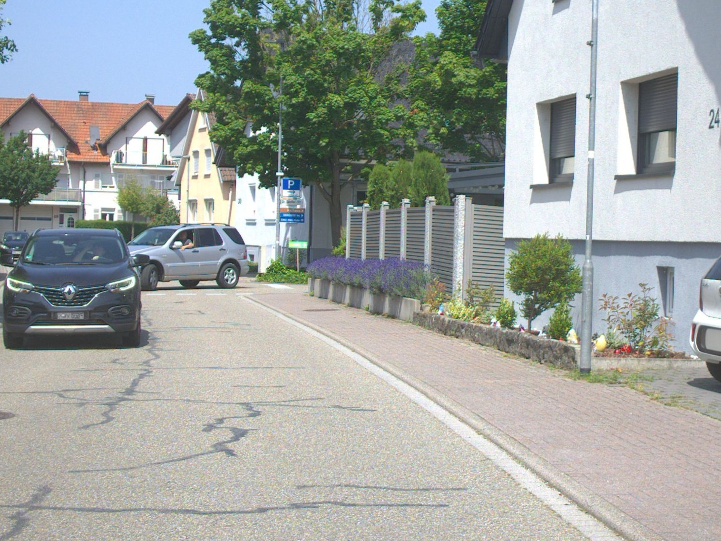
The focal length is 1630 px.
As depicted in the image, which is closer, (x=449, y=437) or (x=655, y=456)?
(x=655, y=456)

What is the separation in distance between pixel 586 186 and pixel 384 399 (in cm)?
865

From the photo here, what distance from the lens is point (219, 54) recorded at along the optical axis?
2059 inches

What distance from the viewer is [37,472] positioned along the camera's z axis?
10.2 metres

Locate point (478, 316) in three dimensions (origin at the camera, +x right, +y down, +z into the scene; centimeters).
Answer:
(179, 69, 2473)

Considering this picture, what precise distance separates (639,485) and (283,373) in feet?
25.3

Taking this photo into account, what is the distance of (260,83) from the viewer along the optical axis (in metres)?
50.9

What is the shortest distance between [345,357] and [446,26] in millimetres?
36424

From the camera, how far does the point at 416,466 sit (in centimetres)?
1072

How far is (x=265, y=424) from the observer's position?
1277cm

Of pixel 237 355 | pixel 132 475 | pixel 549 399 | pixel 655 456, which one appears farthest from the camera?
pixel 237 355

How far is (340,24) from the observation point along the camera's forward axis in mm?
49809

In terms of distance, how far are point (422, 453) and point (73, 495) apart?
276 cm

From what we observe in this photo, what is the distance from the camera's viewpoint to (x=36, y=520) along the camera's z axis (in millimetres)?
8602

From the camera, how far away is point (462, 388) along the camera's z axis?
15.4 meters

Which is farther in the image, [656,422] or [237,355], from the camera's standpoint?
[237,355]

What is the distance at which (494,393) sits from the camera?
48.9ft

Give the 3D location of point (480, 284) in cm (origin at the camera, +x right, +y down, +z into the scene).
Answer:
(196, 23, 2657)

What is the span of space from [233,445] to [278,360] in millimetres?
7437

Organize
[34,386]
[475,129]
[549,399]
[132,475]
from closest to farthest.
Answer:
1. [132,475]
2. [549,399]
3. [34,386]
4. [475,129]

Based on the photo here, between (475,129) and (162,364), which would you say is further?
(475,129)

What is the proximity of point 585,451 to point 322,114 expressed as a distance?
39.8 metres

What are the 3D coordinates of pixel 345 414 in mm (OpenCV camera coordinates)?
(-128, 1185, 13531)
